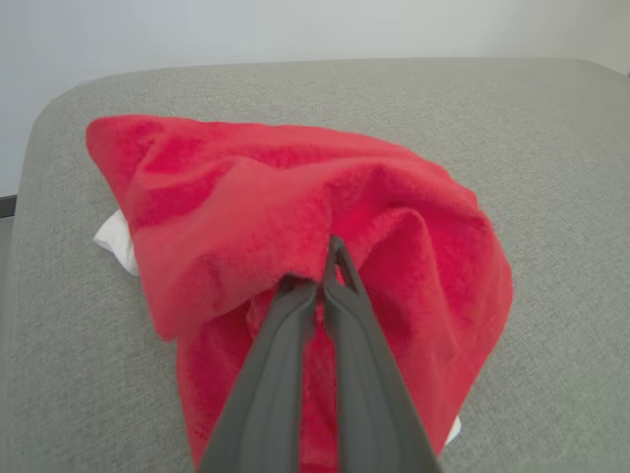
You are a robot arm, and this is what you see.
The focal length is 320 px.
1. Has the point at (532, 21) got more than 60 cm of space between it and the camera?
Yes
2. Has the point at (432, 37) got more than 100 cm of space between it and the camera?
No
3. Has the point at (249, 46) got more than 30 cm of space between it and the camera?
Yes
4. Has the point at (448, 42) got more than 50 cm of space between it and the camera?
Yes
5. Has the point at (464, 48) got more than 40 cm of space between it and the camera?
Yes
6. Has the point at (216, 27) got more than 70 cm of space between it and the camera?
No
